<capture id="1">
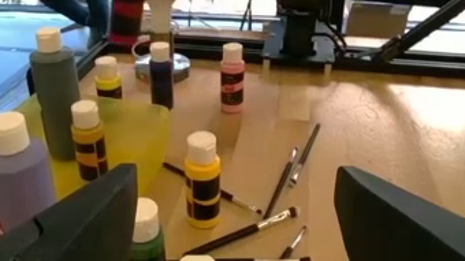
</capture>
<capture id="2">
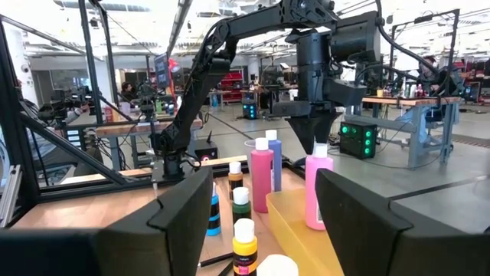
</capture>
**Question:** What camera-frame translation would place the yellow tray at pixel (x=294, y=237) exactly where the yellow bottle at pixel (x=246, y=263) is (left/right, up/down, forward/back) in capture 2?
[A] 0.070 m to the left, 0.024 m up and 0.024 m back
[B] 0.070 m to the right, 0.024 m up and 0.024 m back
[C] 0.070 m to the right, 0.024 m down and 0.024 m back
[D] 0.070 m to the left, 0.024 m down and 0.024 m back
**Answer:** D

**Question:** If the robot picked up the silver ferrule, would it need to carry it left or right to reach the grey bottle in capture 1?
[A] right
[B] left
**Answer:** B

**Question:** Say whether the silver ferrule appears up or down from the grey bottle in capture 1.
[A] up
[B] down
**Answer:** B

